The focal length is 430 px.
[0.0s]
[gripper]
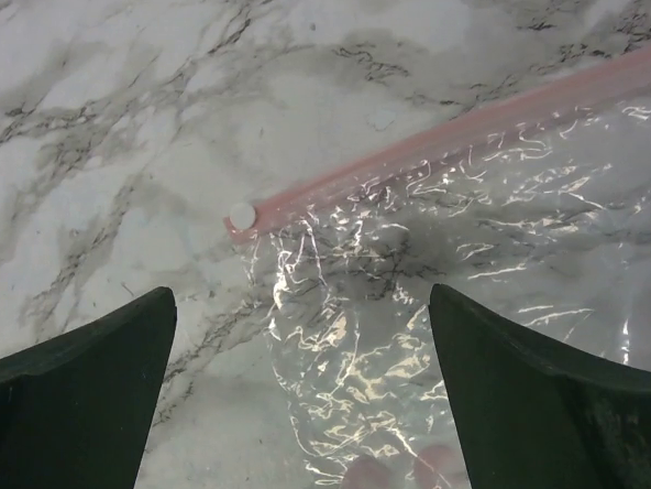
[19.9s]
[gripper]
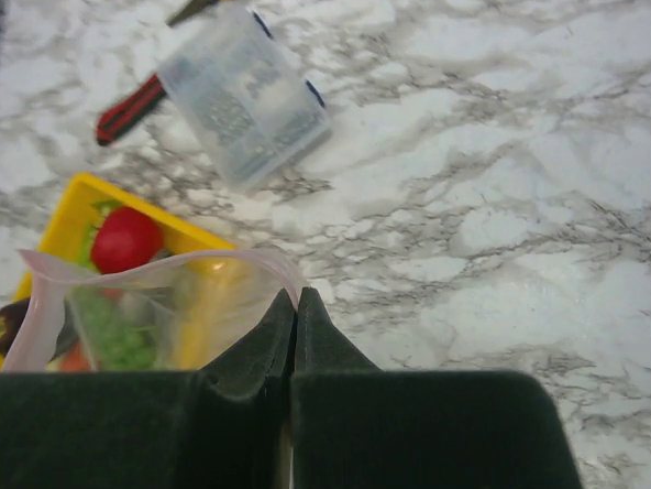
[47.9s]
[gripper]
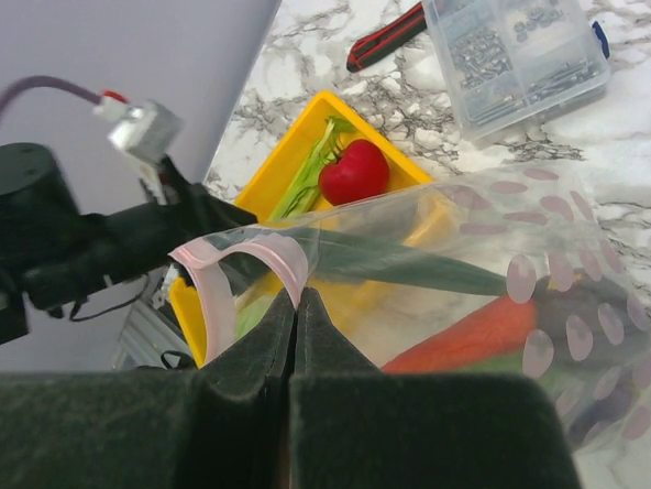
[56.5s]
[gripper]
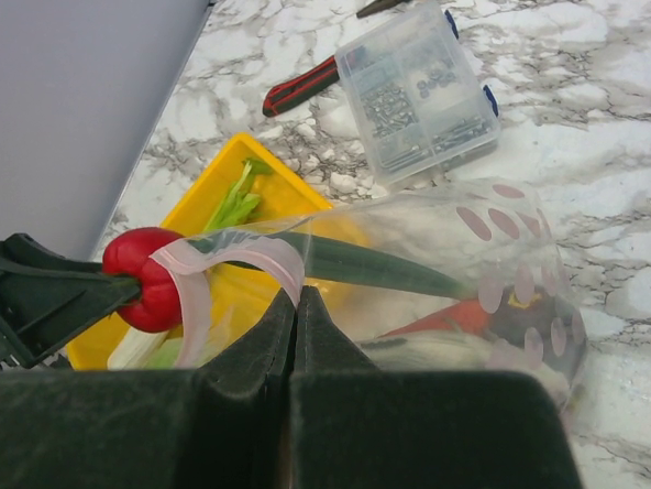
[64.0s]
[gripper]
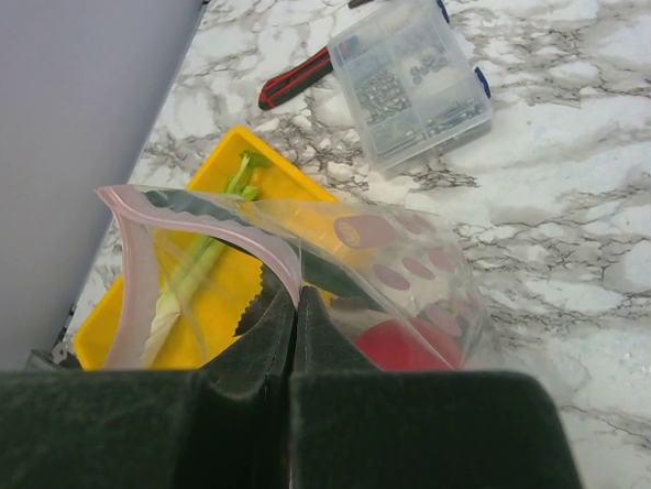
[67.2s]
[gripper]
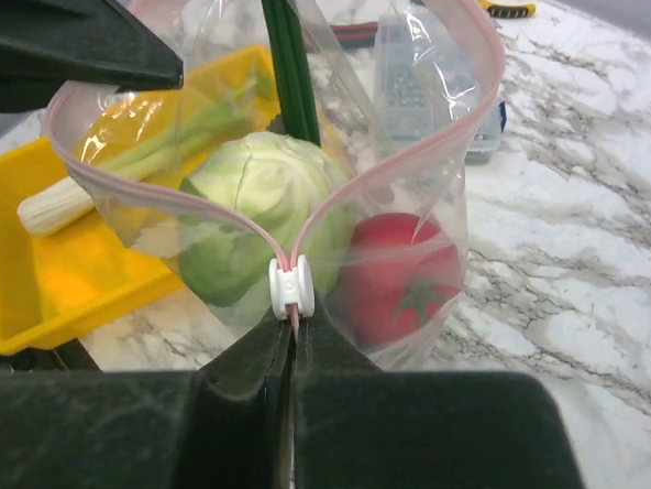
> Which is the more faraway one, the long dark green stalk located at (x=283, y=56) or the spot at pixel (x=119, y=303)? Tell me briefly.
My answer is the spot at pixel (x=119, y=303).
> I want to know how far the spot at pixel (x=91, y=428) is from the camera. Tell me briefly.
Maybe 3.1cm.
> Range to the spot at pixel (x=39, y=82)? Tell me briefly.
16.3cm from the camera.
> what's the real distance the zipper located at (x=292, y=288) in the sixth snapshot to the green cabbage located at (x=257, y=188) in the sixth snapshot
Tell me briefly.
Roughly 6.7cm.
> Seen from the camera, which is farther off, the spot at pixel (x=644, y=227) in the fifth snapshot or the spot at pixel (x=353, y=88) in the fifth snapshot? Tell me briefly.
I'd go with the spot at pixel (x=353, y=88) in the fifth snapshot.
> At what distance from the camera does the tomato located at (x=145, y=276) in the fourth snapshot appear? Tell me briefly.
It's about 30.9cm away.
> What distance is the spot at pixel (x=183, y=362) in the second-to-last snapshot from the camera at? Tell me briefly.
About 55.4cm.
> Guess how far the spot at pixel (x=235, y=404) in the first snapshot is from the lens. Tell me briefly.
Around 24.5cm.
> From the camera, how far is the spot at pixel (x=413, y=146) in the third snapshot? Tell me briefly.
It's about 51.7cm away.
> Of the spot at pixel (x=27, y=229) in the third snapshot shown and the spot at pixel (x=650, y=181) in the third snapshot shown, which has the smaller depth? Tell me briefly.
I'd say the spot at pixel (x=27, y=229) in the third snapshot shown.
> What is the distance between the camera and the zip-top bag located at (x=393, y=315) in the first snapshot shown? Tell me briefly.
Its depth is about 22.5cm.
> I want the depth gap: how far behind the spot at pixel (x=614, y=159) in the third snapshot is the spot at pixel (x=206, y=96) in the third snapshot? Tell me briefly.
Close to 37.1cm.
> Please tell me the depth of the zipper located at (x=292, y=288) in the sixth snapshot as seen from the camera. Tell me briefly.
Somewhere near 11.7cm.
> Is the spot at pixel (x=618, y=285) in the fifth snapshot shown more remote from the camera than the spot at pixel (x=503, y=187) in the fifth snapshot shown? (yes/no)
No.
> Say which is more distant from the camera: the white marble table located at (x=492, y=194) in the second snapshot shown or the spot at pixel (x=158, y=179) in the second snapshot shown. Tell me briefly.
The spot at pixel (x=158, y=179) in the second snapshot shown is more distant.
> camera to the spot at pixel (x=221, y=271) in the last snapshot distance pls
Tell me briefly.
Estimated at 16.5cm.
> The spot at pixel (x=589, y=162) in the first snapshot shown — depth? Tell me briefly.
Its depth is about 20.3cm.
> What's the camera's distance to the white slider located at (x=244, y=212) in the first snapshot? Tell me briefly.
Looks like 24.3cm.
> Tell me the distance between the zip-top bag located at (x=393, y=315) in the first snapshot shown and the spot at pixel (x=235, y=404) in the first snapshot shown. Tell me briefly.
It's about 10.4cm.
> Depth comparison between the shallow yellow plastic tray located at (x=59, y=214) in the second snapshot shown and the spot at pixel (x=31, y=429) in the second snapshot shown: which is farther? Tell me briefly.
Probably the shallow yellow plastic tray located at (x=59, y=214) in the second snapshot shown.
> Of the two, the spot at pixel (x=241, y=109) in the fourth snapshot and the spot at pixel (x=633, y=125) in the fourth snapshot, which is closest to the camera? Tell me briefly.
The spot at pixel (x=633, y=125) in the fourth snapshot, I think.
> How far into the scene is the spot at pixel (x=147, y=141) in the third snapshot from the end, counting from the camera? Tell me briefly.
The spot at pixel (x=147, y=141) in the third snapshot from the end sits about 72.1cm away.
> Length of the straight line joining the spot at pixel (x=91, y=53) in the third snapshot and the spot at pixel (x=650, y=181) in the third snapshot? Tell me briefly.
Close to 69.9cm.
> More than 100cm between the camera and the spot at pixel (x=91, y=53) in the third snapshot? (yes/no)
No.
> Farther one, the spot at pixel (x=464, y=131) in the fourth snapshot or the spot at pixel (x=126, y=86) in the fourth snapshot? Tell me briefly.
The spot at pixel (x=126, y=86) in the fourth snapshot is deeper.
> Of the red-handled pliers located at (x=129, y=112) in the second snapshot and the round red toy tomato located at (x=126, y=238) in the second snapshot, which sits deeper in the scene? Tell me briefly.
My answer is the red-handled pliers.
